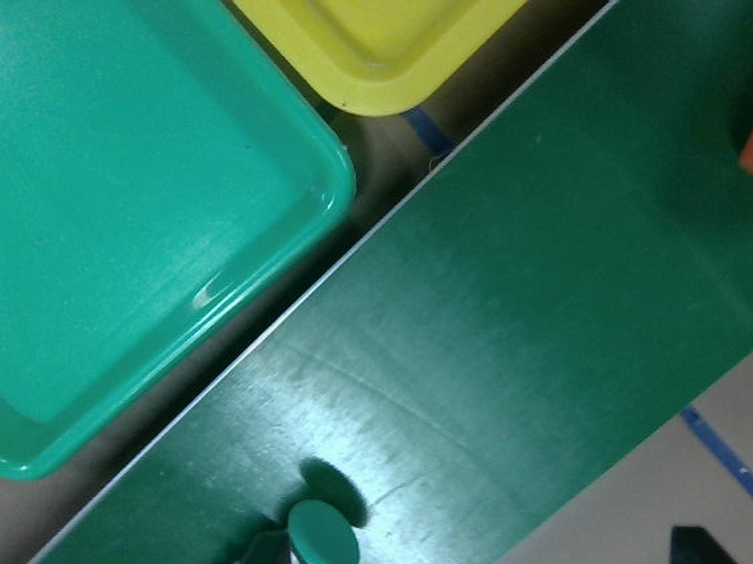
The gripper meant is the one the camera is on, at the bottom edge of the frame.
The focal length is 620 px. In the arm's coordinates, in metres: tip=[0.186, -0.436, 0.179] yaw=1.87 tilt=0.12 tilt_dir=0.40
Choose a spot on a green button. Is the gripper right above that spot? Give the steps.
Green button: pixel (325, 544)
Spot straight below the gripper: (455, 397)
Gap right in the picture: about -0.058 m
Gap up in the picture: about -0.064 m
Picture right, in the arm's axes = (cos(yaw), sin(yaw)) = (cos(1.87), sin(1.87)) = (-0.295, 0.956)
Picture up, in the arm's axes = (-sin(yaw), cos(yaw)) = (-0.956, -0.295)
Move = gap right * picture right + gap up * picture up = -0.058 * (-0.295, 0.956) + (-0.064) * (-0.956, -0.295) = (0.078, -0.037) m
Target = tip + move = (0.186, -0.436) + (0.078, -0.037) = (0.264, -0.473) m
Length of the move = sqrt(0.078^2 + (-0.037)^2) = 0.086 m
Lined up (within 0.02 m)? 0.086 >= 0.02, so no
